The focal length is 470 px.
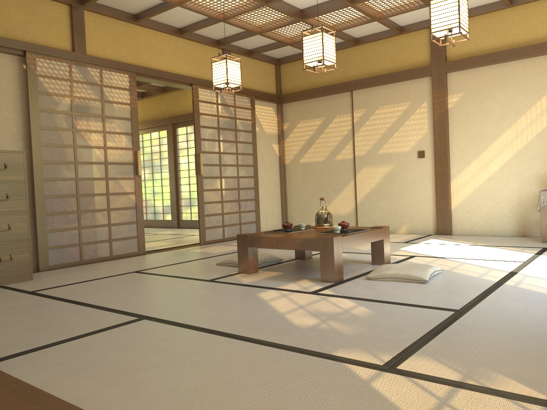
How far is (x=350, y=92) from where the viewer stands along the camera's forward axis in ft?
24.5

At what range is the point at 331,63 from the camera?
14.3 feet

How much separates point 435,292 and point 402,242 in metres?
2.81

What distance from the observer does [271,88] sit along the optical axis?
814 centimetres

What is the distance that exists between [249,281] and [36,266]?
100 inches

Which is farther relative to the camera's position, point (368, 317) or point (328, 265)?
point (328, 265)

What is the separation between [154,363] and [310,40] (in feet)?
10.4

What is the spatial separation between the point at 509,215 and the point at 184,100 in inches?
258

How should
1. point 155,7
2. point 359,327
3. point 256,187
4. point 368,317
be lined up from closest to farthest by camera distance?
point 359,327
point 368,317
point 155,7
point 256,187

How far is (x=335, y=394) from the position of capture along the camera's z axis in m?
1.68

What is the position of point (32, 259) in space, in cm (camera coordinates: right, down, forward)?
(-251, 57, 494)

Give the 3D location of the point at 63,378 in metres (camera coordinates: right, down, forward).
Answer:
(-0.86, 0.71, 1.95)

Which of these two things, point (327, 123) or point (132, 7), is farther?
point (327, 123)

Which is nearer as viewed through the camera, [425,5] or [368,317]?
[368,317]

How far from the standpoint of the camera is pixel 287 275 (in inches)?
159

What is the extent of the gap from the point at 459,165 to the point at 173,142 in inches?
233

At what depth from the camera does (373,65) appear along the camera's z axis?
7165 millimetres

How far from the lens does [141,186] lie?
232 inches

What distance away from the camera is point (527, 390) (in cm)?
164

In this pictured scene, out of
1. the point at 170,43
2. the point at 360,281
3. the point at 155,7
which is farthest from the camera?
the point at 170,43

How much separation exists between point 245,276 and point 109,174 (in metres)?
2.43

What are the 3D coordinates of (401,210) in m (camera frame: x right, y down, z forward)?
(1.90, 0.08, 7.01)

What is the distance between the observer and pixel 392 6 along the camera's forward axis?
6023 mm
